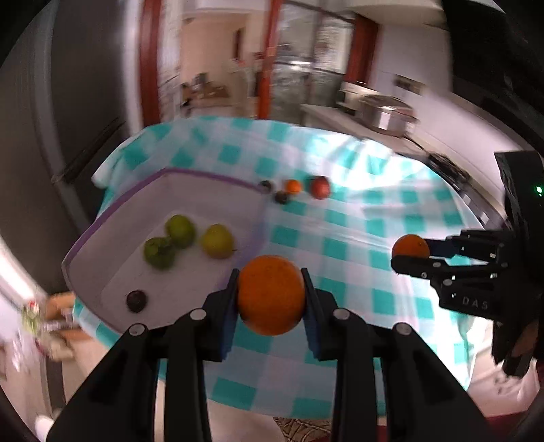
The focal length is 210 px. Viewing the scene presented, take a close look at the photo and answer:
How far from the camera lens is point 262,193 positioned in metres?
0.37

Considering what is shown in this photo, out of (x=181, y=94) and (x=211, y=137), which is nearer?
(x=211, y=137)

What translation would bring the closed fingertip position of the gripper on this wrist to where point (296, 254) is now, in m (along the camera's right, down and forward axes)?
(0.052, 0.027, 0.288)

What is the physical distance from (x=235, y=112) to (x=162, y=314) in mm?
2484

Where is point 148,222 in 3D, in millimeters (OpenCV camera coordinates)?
(-264, -3, 397)

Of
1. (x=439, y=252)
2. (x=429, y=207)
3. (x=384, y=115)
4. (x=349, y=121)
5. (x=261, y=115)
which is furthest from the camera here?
(x=261, y=115)

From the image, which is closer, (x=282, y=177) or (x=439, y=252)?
(x=439, y=252)

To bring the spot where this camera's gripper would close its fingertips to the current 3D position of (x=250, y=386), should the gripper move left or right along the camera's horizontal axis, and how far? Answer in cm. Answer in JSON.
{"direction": "left", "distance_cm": 2.8}

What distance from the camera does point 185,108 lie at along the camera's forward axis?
378.2cm

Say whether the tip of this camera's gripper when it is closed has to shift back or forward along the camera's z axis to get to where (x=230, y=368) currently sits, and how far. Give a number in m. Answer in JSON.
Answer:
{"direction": "forward", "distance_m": 0.112}

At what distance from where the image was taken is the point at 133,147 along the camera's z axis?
34.1cm

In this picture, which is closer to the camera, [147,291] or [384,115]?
[147,291]

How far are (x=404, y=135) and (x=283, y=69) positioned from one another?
0.88m

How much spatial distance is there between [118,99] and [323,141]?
1053 mm

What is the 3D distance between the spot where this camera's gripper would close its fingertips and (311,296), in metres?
0.05

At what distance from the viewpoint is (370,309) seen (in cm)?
33.4

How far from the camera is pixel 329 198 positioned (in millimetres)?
583

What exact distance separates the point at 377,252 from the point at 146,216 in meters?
0.52

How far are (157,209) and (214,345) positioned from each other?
428 mm

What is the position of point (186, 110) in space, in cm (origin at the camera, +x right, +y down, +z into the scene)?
(-174.2, -232.9, 360.9)

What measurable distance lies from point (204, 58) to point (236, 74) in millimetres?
3253

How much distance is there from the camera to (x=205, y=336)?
67 millimetres

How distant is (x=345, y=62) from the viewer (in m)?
1.15

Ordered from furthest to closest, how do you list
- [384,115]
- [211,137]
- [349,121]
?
1. [349,121]
2. [384,115]
3. [211,137]

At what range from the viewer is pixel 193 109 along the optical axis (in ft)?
12.23

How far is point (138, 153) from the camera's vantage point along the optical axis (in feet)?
1.15

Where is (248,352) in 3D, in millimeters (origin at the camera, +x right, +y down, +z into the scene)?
(-33, 188, 264)
